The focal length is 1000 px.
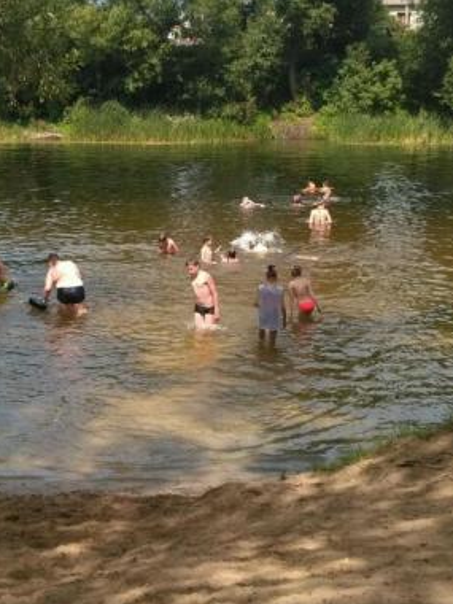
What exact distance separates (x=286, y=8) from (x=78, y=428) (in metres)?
66.5

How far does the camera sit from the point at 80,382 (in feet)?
52.3

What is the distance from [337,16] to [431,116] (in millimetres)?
13087

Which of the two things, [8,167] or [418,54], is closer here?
[8,167]

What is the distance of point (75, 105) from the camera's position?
75147 millimetres

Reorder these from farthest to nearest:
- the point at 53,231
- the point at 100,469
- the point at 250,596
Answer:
the point at 53,231, the point at 100,469, the point at 250,596

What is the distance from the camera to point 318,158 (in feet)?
194

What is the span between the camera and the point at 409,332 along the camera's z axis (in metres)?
19.5

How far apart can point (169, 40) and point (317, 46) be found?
12155 mm

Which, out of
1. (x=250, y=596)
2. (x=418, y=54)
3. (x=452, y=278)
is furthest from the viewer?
(x=418, y=54)

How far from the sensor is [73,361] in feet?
56.7

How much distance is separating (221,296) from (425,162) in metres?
36.5

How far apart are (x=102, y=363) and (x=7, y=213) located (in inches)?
816

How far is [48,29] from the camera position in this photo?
48.8 ft

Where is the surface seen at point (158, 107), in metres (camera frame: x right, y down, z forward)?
(-5.27, -15.05, 76.81)

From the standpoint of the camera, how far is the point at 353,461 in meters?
9.61

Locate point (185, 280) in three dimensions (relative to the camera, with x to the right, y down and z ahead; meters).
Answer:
(-1.01, -0.53, 24.48)

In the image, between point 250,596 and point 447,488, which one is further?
point 447,488

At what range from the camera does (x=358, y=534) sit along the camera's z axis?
6.81 metres

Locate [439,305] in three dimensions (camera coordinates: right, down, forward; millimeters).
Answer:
(4515, 66, 21923)

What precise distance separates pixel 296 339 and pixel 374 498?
11.2 meters

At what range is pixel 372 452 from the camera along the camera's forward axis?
9.80 metres

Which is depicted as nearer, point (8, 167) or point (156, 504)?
point (156, 504)
